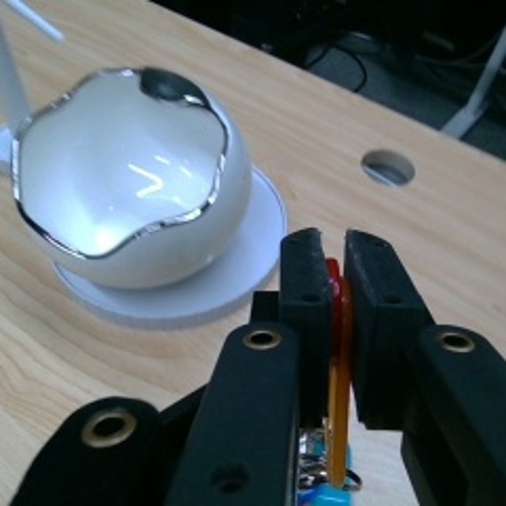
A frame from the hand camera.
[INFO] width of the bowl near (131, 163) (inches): 4.8
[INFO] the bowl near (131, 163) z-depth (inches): 12.4
